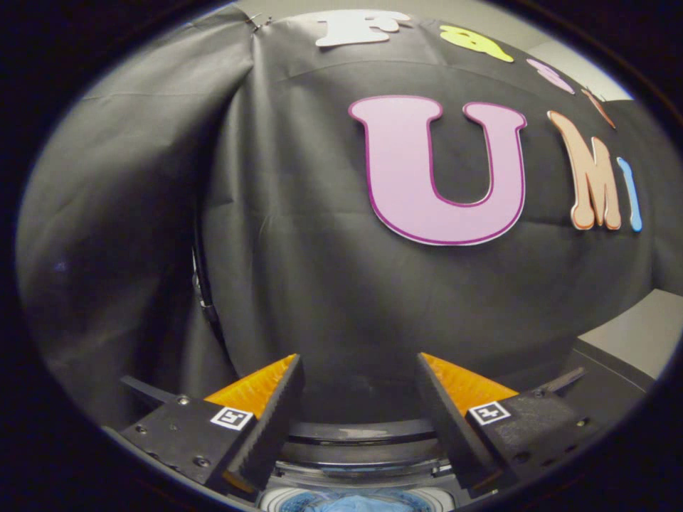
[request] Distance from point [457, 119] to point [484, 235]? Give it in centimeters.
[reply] around 21.5 cm
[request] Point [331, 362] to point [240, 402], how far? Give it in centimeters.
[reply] around 28.3 cm
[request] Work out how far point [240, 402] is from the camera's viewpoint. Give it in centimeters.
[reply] around 7.7 cm
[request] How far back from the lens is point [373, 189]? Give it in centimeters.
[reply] around 30.5 cm
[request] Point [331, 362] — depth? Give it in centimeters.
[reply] around 33.3 cm
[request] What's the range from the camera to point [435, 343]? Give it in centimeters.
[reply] around 31.0 cm
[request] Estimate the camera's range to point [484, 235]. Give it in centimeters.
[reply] around 28.8 cm
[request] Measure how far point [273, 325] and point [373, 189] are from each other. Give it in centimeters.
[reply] around 27.1 cm
